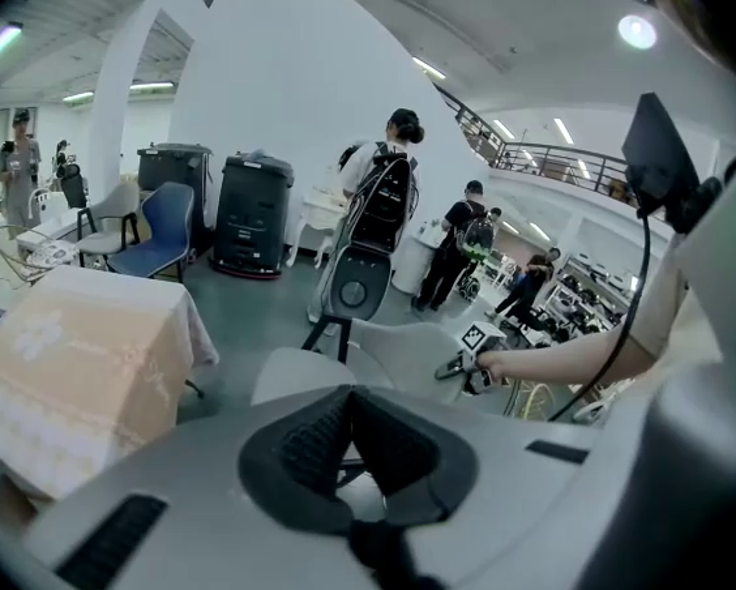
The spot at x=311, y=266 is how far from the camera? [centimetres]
221.1 cm

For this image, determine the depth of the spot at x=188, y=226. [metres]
0.832 m

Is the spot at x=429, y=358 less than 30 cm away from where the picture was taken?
no

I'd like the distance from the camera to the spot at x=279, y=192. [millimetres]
1367 mm

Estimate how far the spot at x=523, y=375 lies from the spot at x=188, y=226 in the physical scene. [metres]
1.538 m

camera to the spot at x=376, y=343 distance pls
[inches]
28.2 in

